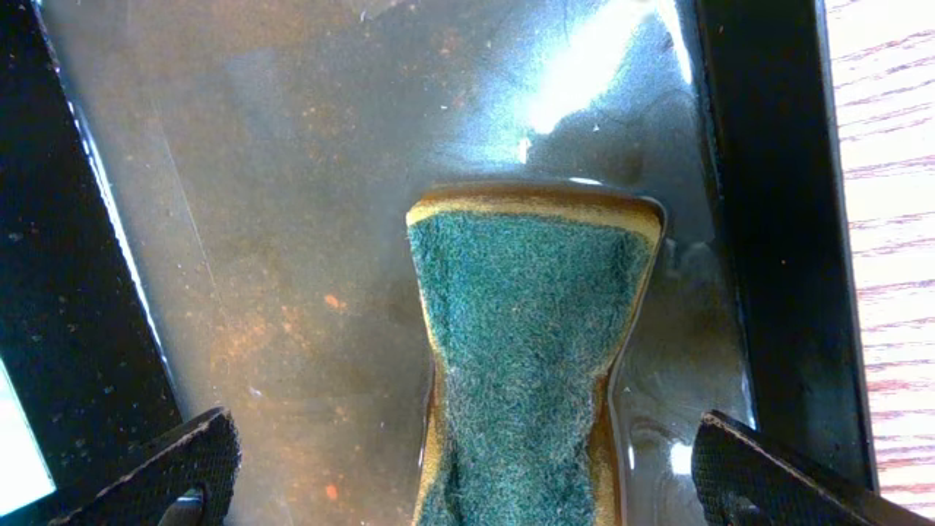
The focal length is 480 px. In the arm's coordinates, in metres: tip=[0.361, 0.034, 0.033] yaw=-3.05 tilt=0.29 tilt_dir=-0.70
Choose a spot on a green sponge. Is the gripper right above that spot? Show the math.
Green sponge: pixel (526, 322)
Spot straight below the gripper: (474, 403)
Error right in the image ≈ 0.011 m
Error up in the image ≈ 0.020 m
Image right, in the arm's axes = (cos(yaw), sin(yaw)) = (cos(-3.05), sin(-3.05)) = (-0.996, -0.091)
Image up, in the arm's axes = (-sin(yaw), cos(yaw)) = (0.091, -0.996)
Move = error right × image right + error up × image up = 0.011 × (-0.996, -0.091) + 0.020 × (0.091, -0.996) = (-0.009, -0.021) m
New position = tip + move = (0.361, 0.034) + (-0.009, -0.021) = (0.352, 0.013) m
Length of the move = √((-0.009)² + (-0.021)²) = 0.023 m
Lined up (within 0.02 m)? 0.023 ≥ 0.02, so no
